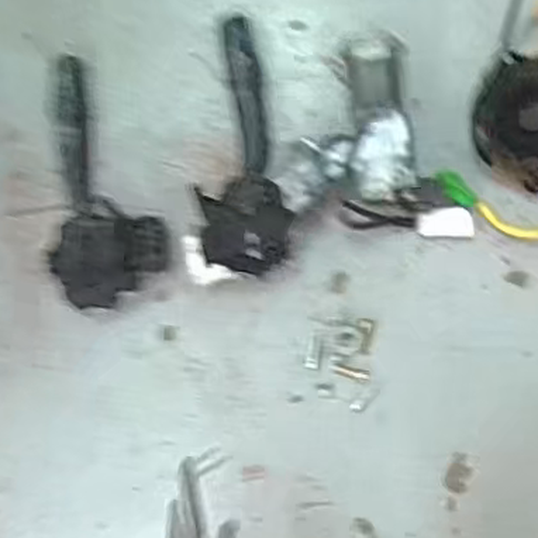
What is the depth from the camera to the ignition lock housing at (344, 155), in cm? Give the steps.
Edge pixels: (368, 35), (367, 202)
Real span parallel to the image plane ≈ 12.3 cm
Span in pixels = √((368 - 367)² + (202 - 35)²) = 167 px
Focal length ≈ 810 px
Depth = focal length × real span / span in pixels = 810 × 12.3 / 167 = 59.7 cm
